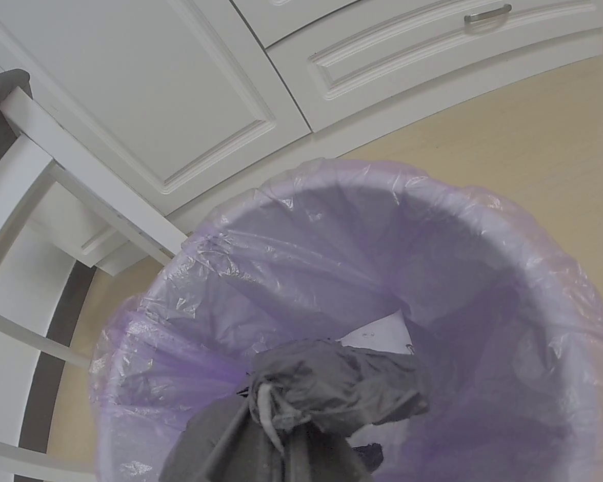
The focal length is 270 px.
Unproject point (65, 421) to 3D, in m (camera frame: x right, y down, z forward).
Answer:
(-0.659, 0.514, 0.480)

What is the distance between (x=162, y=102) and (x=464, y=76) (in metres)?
0.578

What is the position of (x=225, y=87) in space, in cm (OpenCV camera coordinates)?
(-12.6, -26.7, 41.4)

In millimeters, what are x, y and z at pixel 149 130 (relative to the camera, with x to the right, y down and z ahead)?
(-289, -218, 445)

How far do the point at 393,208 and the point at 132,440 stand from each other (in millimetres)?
195

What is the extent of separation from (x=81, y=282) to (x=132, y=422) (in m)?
1.034

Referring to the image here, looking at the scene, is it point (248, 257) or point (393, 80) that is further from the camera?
point (393, 80)

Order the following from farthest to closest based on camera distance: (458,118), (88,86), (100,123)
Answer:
(458,118), (100,123), (88,86)

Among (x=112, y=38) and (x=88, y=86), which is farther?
(x=88, y=86)

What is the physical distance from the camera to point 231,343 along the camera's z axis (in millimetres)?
194

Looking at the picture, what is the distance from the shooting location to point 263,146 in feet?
1.683

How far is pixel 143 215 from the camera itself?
0.801 ft

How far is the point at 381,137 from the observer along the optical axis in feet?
1.754

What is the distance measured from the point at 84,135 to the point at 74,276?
0.687m

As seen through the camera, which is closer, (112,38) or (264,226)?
(264,226)

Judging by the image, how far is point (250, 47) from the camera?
370mm

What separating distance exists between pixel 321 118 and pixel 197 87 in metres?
0.233

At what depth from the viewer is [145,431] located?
4.79 inches

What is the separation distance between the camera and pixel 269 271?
0.619 feet

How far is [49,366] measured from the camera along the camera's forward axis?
1.921ft

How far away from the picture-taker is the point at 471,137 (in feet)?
1.392

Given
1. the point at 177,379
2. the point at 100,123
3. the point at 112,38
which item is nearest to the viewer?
the point at 177,379

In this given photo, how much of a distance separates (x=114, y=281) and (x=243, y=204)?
0.850 meters
